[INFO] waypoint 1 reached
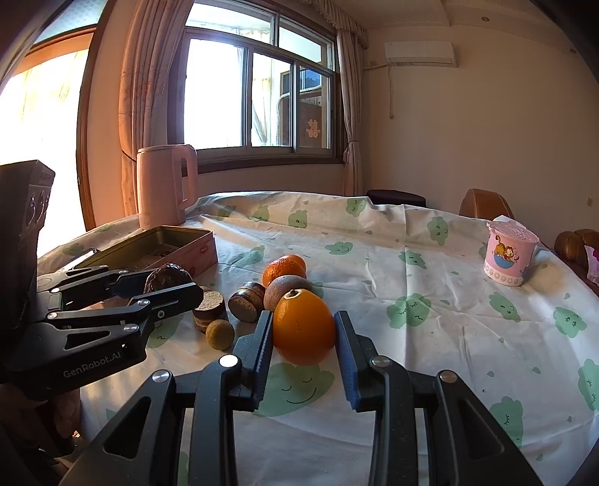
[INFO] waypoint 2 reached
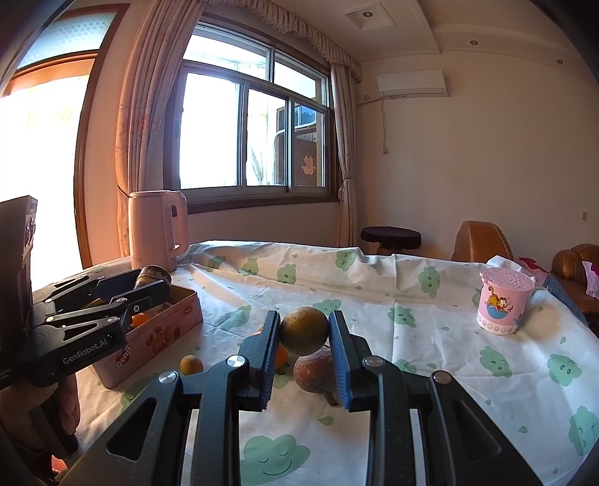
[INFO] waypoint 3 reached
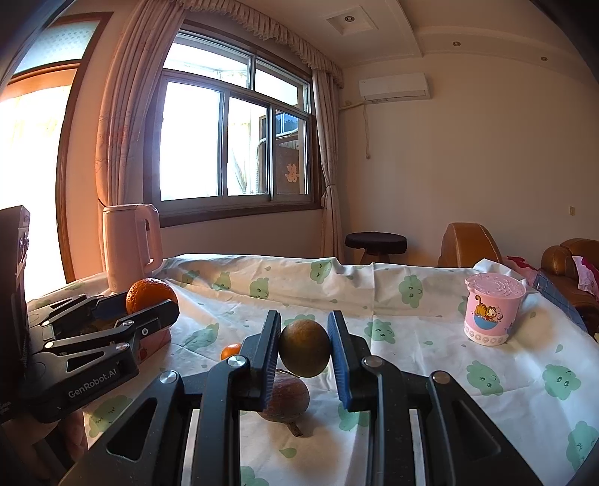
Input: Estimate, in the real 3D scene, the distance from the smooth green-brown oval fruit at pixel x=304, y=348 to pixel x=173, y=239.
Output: Approximately 137.5 cm.
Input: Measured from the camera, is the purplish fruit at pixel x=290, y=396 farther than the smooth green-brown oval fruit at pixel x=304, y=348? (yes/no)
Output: Yes.
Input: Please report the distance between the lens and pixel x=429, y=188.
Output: Approximately 202.4 cm.
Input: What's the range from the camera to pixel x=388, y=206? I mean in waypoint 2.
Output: Approximately 241.3 cm.
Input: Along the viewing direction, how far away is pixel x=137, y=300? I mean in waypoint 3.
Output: Approximately 13.9 cm.
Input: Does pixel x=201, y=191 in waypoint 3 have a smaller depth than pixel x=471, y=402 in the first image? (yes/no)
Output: No.
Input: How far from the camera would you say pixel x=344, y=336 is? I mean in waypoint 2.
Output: Approximately 9.4 cm.
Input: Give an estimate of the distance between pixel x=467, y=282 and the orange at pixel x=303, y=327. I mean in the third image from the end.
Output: Approximately 29.5 cm.
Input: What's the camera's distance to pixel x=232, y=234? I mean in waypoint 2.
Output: Approximately 152.5 cm.
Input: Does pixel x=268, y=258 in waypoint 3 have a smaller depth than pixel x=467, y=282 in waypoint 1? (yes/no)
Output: No.
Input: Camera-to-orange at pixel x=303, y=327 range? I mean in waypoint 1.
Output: Approximately 10.1 cm.
